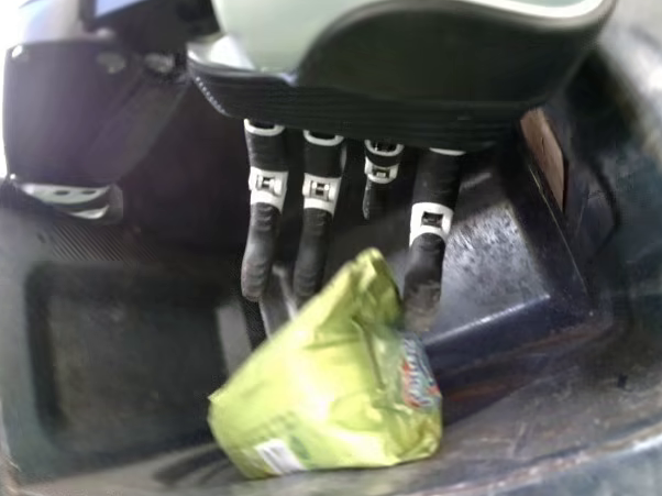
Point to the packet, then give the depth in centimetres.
<322, 392>, 9.7 centimeters
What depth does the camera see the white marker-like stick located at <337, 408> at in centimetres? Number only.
No white marker-like stick in view
